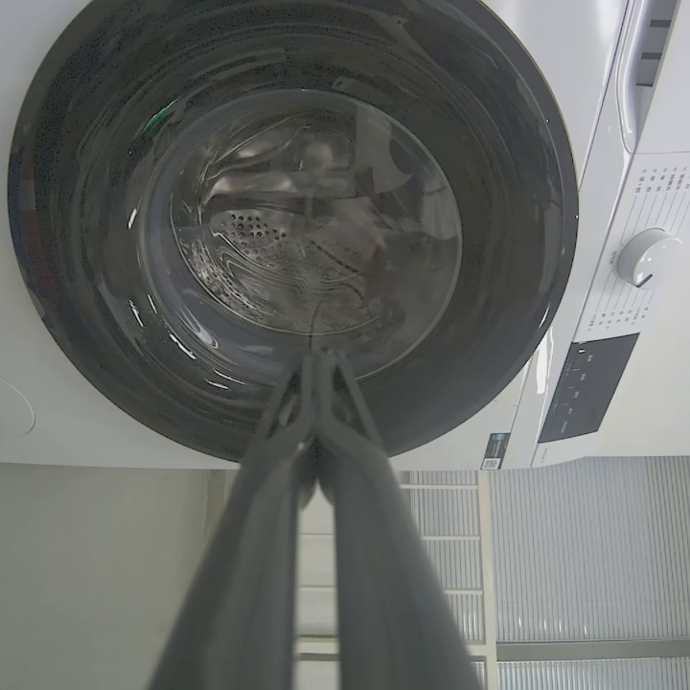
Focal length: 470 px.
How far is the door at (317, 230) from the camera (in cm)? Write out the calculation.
Actual span ≈ 48.2 cm
Edge pixels: (11, 230), (575, 230)
Span in pixels = 575 − 11 = 564 px
Depth = focal length × actual span / span in pixels = 470 × 48.2 / 564 = 40.2 cm
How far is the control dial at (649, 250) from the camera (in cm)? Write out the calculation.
Actual span ≈ 5.8 cm
Edge pixels: (631, 283), (662, 229)
Span in pixels = √((662 − 631)² + (283 − 229)²) = 62 px
Depth = focal length × actual span / span in pixels = 470 × 5.8 / 62 = 44.0 cm
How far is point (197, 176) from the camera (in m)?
0.443
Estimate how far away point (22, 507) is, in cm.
73.5
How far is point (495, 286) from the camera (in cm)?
43.4
